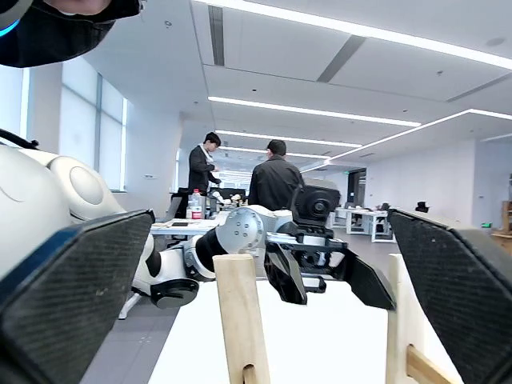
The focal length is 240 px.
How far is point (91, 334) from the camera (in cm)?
6.1
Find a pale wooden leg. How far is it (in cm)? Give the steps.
Pixel: (244, 342)
Edge pixels: (222, 322), (260, 317)
Apparent span = √((260 - 222)² + (322 - 317)²) = 38 px
Physical span ≈ 3.4 cm
Depth = focal length · physical span / apparent span = 240 · 3.4 / 38 = 21.5 cm
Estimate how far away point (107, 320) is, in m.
0.07
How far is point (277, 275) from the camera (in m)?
0.19
